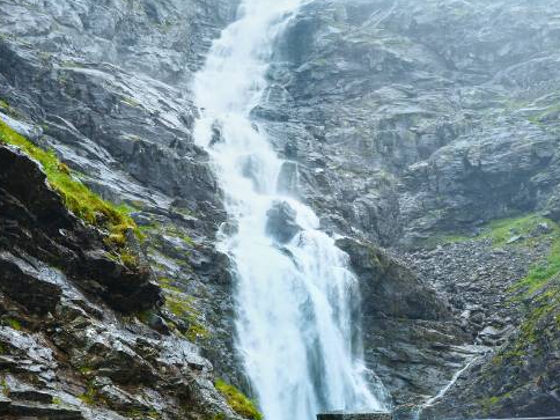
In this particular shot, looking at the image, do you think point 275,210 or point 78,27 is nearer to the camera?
point 275,210

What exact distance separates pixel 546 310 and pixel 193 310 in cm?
2268

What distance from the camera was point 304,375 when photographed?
36150mm

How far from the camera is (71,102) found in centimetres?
4902

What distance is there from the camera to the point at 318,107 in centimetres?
7768

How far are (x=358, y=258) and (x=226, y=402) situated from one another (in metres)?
29.0

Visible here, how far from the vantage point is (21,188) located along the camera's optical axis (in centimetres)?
1683

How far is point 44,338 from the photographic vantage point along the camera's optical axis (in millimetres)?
15114

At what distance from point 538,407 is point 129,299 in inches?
1081

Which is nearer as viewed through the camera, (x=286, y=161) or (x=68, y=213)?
(x=68, y=213)

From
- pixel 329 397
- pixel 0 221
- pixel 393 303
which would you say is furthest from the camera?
pixel 393 303

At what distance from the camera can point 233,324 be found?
36.0 m

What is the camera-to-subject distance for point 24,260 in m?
16.1

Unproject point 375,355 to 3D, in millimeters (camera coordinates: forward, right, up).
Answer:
(43258, 6528, -9967)

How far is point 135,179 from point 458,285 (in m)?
27.2

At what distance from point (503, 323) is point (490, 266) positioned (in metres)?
9.17

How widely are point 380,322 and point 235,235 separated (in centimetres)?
1189

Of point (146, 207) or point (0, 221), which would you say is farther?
point (146, 207)

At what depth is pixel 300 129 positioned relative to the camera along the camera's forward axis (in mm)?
70258

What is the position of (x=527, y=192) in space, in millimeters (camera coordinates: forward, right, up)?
(65335, 25546, 1792)

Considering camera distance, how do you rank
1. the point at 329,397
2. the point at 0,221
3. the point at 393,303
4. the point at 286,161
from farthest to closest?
the point at 286,161, the point at 393,303, the point at 329,397, the point at 0,221

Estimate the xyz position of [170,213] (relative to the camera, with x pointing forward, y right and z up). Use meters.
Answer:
(42.57, -7.33, -0.23)

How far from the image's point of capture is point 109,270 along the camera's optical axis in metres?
18.1
